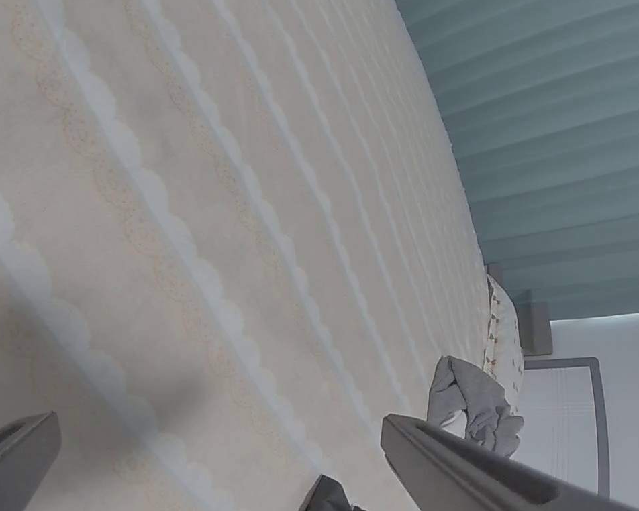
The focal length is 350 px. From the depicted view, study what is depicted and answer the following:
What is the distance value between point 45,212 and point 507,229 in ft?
5.740

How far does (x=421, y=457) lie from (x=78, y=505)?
0.141 metres

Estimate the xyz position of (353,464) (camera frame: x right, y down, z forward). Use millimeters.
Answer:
(42, 201, 317)

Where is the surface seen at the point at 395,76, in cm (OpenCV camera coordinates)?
(16.9, -35.8, 68.3)

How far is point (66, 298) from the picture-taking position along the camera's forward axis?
119 mm

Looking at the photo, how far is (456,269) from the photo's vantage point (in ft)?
2.782

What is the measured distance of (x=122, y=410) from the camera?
0.440ft

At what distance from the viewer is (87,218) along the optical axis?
132mm

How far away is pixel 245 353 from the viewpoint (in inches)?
8.20

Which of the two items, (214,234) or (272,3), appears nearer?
(214,234)

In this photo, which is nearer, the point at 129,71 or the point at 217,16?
the point at 129,71

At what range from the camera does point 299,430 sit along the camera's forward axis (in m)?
0.248

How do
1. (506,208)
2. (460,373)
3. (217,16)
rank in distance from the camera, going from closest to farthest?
(217,16) < (460,373) < (506,208)

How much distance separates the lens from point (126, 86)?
15.6cm

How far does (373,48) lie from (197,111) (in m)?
0.514

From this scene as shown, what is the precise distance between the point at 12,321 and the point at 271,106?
0.242m

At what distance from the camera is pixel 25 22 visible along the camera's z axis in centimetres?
10.7

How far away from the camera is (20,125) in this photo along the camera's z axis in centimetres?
10.7

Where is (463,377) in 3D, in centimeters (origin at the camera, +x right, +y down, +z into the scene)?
(25.0, 20.1, 57.8)

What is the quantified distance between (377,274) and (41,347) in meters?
0.344

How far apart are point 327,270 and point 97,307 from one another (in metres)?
0.205

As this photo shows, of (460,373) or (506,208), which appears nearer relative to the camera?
(460,373)

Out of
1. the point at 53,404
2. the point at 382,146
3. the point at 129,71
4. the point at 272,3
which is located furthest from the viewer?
the point at 382,146
